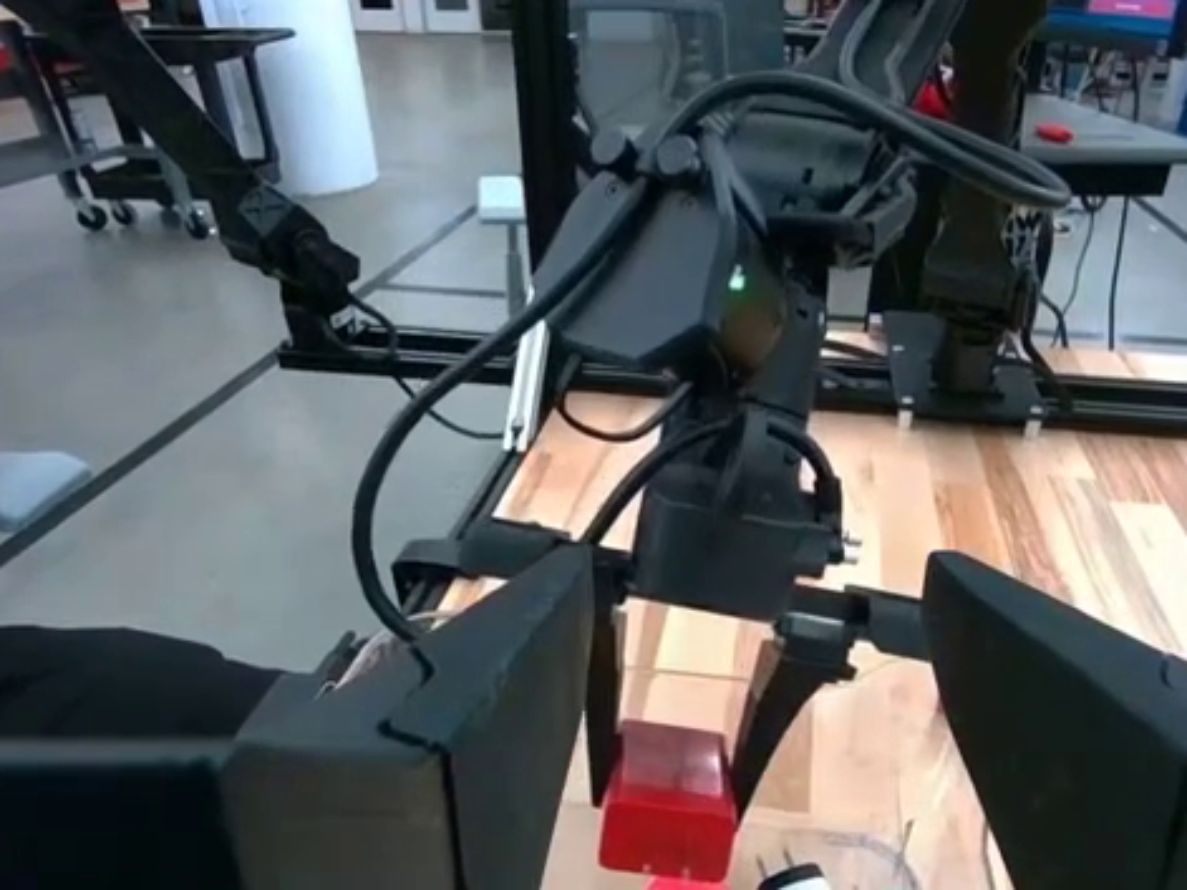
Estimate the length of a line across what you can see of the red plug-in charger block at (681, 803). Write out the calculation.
Actual size: about 4.4 cm
Opposite edges: (607, 793), (735, 811)
Size in the image = sqrt((735 - 607)^2 + (811 - 793)^2) = 129 px
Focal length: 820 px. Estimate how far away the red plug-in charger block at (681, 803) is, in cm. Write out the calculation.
Depth = focal length * actual size / size in the image = 820 * 4.4 / 129 = 28.0 cm
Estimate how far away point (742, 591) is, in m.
0.27
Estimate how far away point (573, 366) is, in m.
0.76
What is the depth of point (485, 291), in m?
3.23
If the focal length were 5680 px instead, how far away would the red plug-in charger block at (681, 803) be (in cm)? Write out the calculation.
Depth = focal length * actual size / size in the image = 5680 * 4.4 / 129 = 193.7 cm
